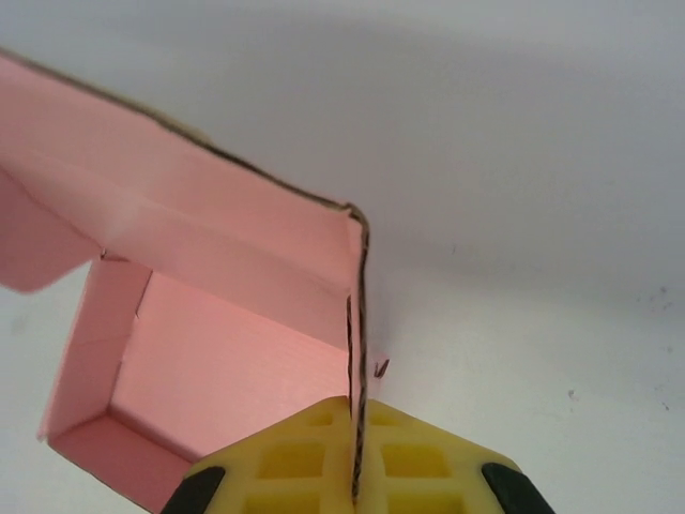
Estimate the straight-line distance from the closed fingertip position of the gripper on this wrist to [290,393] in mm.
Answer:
142

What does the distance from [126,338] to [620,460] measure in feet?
0.898

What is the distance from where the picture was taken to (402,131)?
258 mm

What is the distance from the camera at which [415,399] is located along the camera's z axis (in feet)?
0.724

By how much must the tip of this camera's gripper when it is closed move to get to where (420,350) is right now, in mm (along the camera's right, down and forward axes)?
(40, 15, 133)

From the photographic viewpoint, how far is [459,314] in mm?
227

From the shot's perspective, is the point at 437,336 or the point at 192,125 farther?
the point at 192,125

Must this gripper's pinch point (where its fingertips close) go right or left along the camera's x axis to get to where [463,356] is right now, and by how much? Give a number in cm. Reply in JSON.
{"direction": "right", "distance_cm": 6.2}

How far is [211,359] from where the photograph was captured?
0.239 metres

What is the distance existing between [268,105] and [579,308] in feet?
0.738

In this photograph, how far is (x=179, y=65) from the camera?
299 mm

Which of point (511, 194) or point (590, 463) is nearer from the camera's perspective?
point (590, 463)

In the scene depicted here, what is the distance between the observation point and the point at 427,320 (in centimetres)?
22.9

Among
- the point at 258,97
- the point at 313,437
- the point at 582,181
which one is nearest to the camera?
the point at 313,437

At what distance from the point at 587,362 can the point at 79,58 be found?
40.0 centimetres

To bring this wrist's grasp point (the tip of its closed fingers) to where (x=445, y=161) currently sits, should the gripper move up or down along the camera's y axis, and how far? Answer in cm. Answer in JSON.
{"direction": "up", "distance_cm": 9.3}

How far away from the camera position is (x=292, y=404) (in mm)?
226

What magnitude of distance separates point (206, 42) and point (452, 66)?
0.176 m

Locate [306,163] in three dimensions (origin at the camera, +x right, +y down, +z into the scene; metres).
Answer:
(-0.024, -0.059, 0.264)

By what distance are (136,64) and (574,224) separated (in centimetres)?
31.6

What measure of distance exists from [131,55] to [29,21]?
0.347 ft

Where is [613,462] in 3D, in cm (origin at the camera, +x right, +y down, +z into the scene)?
(13.0, 9.9, 19.9)

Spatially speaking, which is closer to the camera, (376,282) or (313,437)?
(313,437)

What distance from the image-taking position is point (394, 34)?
0.275 metres

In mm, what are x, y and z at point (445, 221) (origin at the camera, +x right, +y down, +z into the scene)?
(58, -20, 241)

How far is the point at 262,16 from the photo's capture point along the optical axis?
297 mm

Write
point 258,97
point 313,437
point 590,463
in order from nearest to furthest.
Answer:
point 313,437
point 590,463
point 258,97
